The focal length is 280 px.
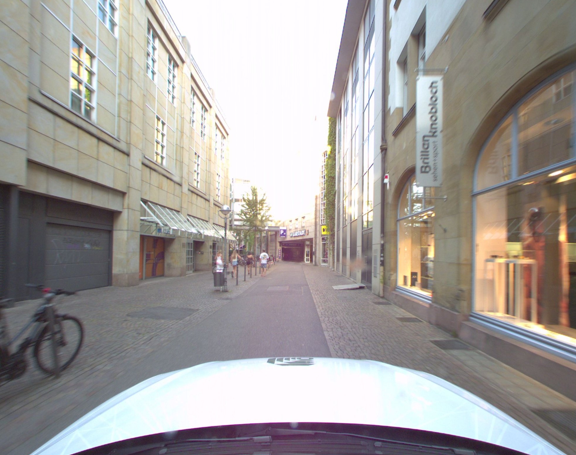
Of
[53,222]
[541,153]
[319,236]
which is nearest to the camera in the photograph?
[541,153]

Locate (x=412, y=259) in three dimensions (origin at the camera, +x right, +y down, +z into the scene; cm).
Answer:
(405, 104, 918)

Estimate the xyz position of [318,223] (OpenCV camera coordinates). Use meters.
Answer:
(3.48, -0.36, 32.59)

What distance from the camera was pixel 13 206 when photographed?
727 cm

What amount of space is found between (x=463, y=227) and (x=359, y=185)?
8.58m

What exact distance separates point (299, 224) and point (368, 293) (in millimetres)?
28108

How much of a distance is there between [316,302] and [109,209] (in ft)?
29.3

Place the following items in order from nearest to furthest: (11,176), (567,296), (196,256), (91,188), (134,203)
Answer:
(567,296) < (11,176) < (91,188) < (134,203) < (196,256)

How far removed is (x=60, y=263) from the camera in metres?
9.28

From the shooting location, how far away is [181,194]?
678 inches

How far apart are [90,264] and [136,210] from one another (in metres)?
2.88

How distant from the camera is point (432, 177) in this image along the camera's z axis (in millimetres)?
5664

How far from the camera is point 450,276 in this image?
17.5 feet

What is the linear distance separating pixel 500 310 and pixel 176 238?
16075mm

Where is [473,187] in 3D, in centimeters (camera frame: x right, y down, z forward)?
(326, -68, 507)

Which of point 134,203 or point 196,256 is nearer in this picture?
point 134,203

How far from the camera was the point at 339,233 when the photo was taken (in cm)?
2046

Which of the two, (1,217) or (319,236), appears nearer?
(1,217)

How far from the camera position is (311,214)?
34386 millimetres

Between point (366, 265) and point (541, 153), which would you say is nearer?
point (541, 153)

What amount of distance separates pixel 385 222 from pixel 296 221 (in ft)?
98.6

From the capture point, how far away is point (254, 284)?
13.9 meters

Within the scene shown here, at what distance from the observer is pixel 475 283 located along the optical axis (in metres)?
4.93
